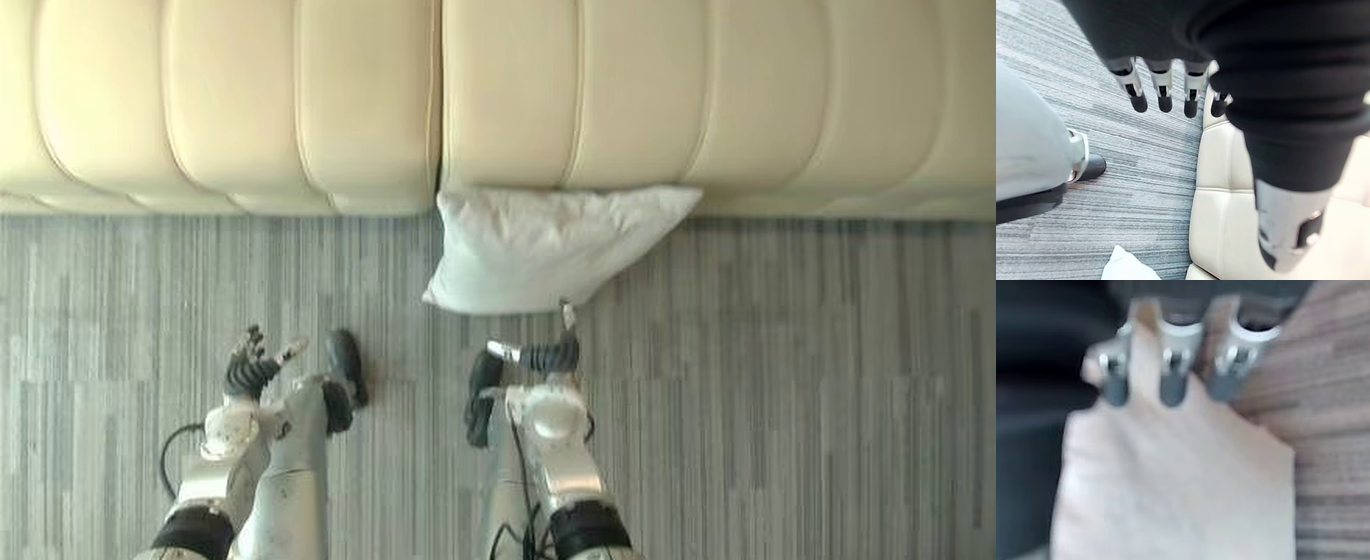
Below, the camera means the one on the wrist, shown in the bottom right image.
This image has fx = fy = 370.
I'd like the distance from the camera to the cushion seen at (1173, 534). 324 millimetres.
What is the direct line distance between the spot at pixel (1291, 336) and the cushion seen at (1173, 534)? 477 millimetres.
How much more depth does the spot at pixel (1358, 309) have than the spot at pixel (1256, 440)? 190 millimetres.
